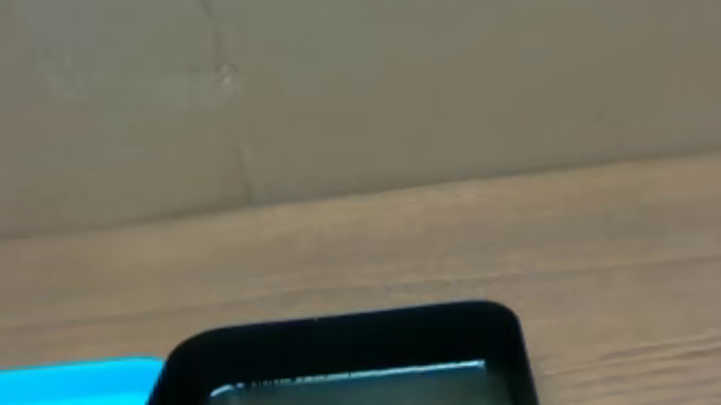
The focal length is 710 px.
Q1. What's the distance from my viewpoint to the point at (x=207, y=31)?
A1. approx. 58.6 cm

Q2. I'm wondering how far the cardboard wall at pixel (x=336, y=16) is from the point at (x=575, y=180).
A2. approx. 24.1 cm

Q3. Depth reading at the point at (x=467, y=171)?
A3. approx. 63.3 cm

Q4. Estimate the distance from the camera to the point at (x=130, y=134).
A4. approx. 62.9 cm

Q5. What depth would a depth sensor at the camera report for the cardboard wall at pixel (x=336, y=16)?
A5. approx. 57.6 cm

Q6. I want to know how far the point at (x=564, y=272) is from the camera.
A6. approx. 47.1 cm

